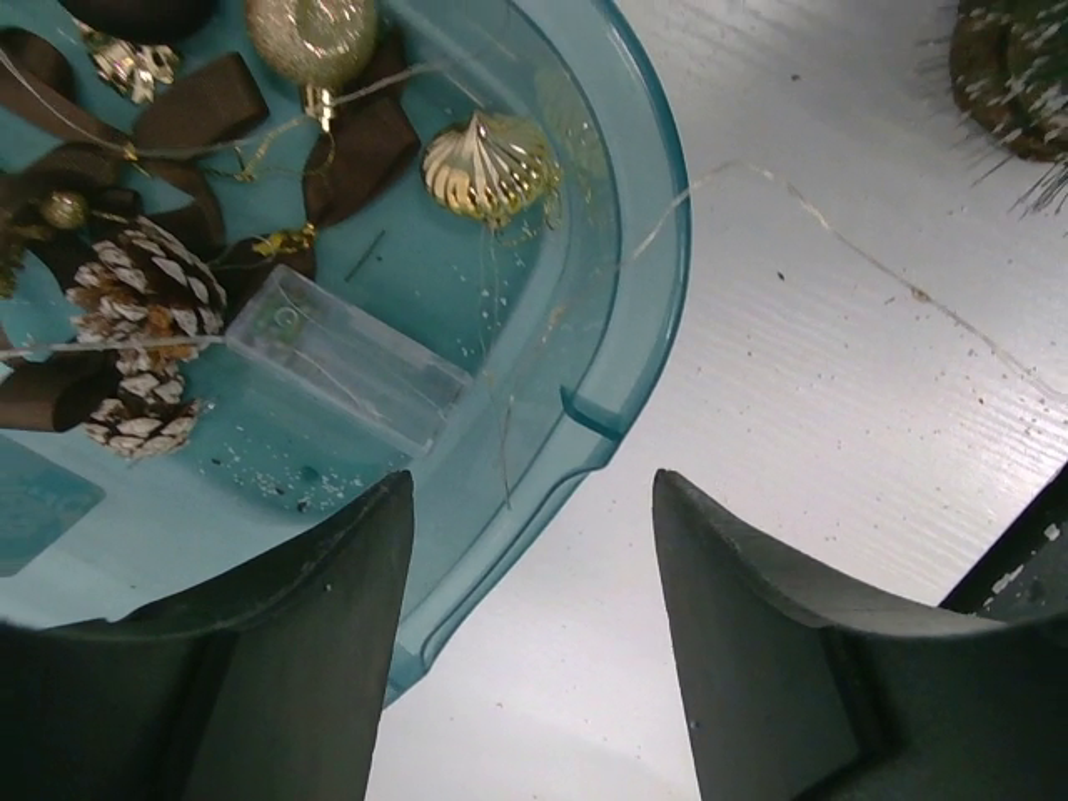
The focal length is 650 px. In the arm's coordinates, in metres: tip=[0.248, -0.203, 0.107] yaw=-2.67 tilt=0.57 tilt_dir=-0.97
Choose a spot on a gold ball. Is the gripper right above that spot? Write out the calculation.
Gold ball: at (64, 209)
Going straight down, the gripper lands at: (537, 454)
Error right in the image ≈ -0.155 m
Error up in the image ≈ 0.060 m
Image right, in the arm's axes = (cos(yaw), sin(yaw)) = (cos(-2.67), sin(-2.67)) = (-0.891, -0.454)
Image up, in the arm's axes = (-sin(yaw), cos(yaw)) = (0.454, -0.891)
Move = error right · image right + error up · image up = -0.155 · (-0.891, -0.454) + 0.060 · (0.454, -0.891) = (0.165, 0.017) m
Goal = tip + move = (0.248, -0.203) + (0.165, 0.017) = (0.413, -0.186) m
Length of the move = √(0.165² + 0.017²) = 0.166 m
Lined up (within 0.02 m)? 0.166 ≥ 0.02, so no
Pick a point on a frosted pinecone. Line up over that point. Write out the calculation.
Frosted pinecone: at (146, 421)
Going straight down, the gripper lands at: (537, 454)
Error right in the image ≈ -0.137 m
Error up in the image ≈ -0.010 m (as if seen from straight overhead; perspective puts the point's pixel above the landing spot)
Image right, in the arm's axes = (cos(yaw), sin(yaw)) = (cos(-2.67), sin(-2.67)) = (-0.891, -0.454)
Image up, in the arm's axes = (-sin(yaw), cos(yaw)) = (0.454, -0.891)
Move = error right · image right + error up · image up = -0.137 · (-0.891, -0.454) + (-0.010) · (0.454, -0.891) = (0.118, 0.071) m
Goal = tip + move = (0.248, -0.203) + (0.118, 0.071) = (0.366, -0.132) m
Length of the move = √(0.118² + 0.071²) = 0.138 m
Lined up before the move (within 0.02 m)? 0.138 ≥ 0.02, so no
